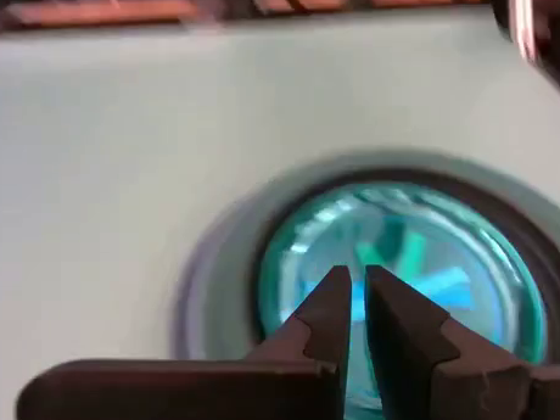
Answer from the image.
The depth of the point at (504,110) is 36.4 cm.
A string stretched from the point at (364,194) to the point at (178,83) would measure 28.9 cm.
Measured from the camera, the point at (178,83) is 44.7 cm away.
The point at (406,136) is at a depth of 35.3 cm.
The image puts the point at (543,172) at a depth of 30.8 cm.
